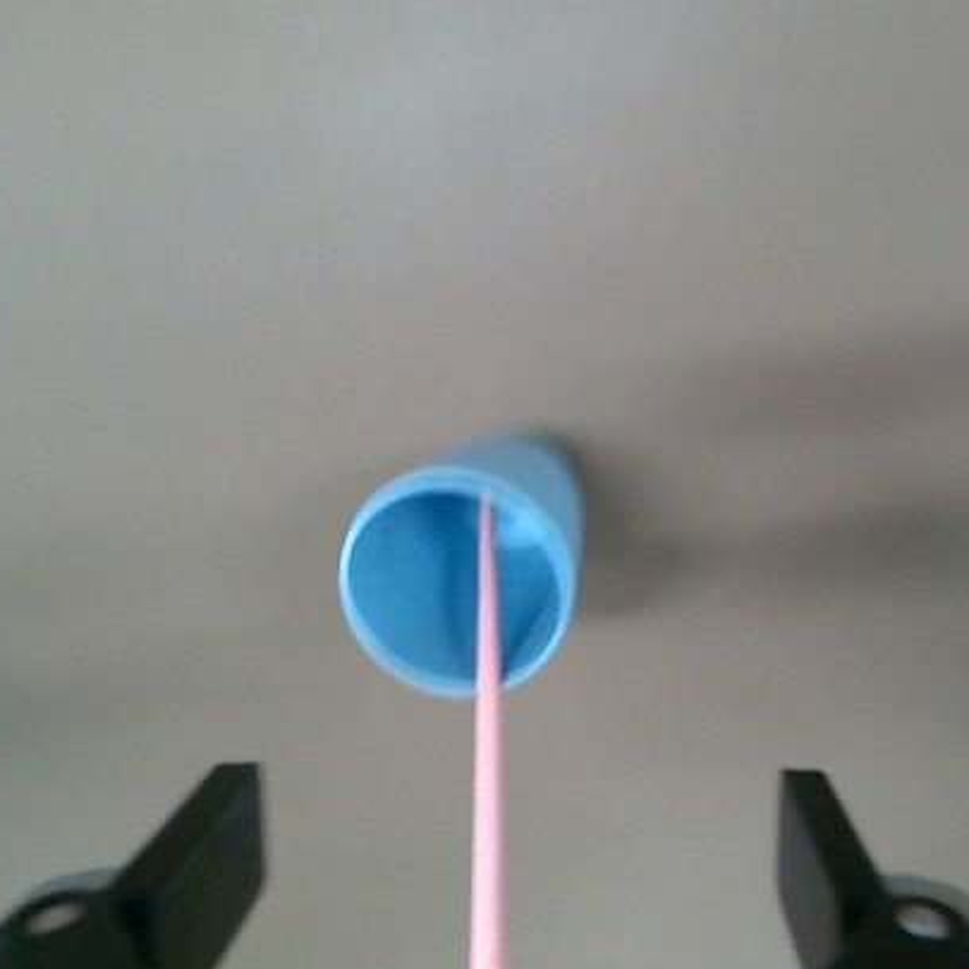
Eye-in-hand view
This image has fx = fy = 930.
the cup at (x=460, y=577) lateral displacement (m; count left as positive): 0.043
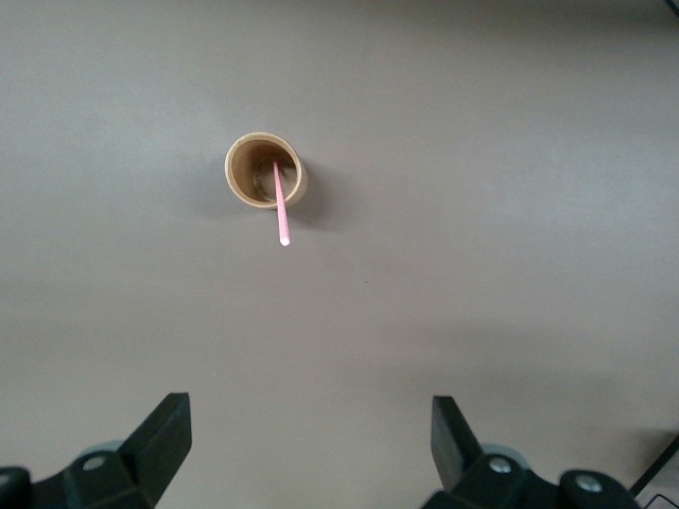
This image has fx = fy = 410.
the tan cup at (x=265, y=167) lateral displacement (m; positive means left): 0.086
